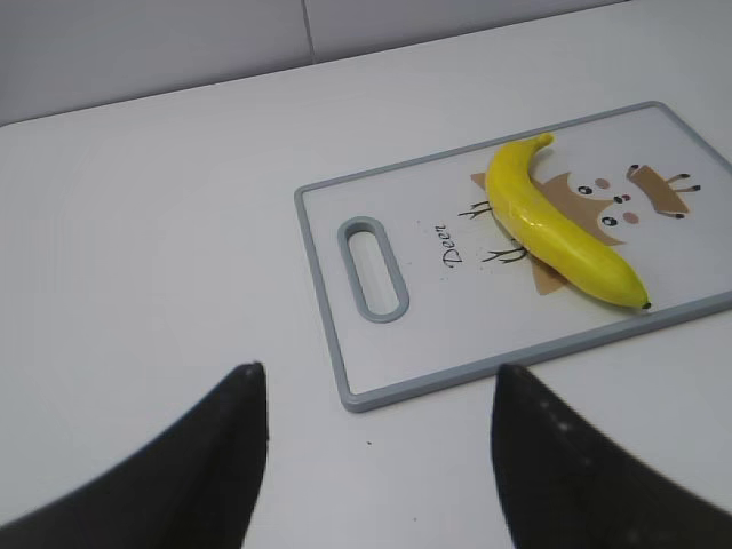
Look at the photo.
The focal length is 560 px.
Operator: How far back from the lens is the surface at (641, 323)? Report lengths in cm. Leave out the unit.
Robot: 39.3
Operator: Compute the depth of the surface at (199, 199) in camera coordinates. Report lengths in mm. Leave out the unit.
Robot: 533
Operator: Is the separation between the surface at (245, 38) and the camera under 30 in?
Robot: yes
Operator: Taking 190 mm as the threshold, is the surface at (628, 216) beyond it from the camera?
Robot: yes
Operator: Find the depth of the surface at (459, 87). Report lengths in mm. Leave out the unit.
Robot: 610
